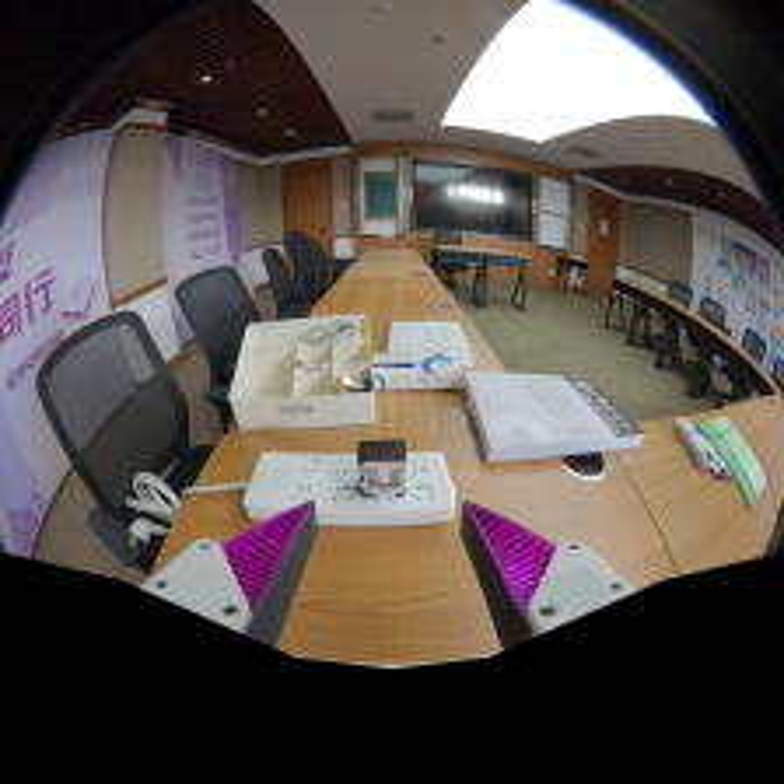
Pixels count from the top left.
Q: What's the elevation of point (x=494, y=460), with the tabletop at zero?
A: Its height is 0.0 cm.
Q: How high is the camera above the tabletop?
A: It's 27.1 cm up.
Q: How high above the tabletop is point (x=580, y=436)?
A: Its height is 2.8 cm.
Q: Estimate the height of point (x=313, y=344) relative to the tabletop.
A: Its height is 8.6 cm.
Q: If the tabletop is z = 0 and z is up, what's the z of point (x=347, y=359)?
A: Its height is 6.7 cm.
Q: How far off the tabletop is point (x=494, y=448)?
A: It's 2.0 cm up.
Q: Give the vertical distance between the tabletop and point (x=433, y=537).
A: Its height is 0.0 cm.
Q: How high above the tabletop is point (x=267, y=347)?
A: It's 8.4 cm up.
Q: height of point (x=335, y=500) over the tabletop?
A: It's 2.8 cm up.
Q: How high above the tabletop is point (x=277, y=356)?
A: It's 6.9 cm up.
